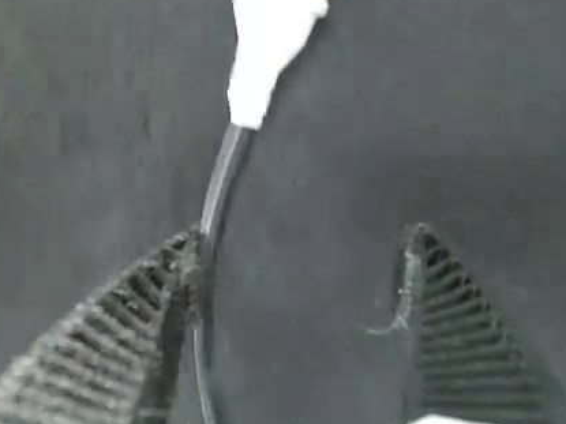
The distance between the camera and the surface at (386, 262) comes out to 191 mm.
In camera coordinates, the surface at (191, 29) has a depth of 178 mm.
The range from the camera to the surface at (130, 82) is 181 mm.
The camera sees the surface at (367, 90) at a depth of 181 mm.
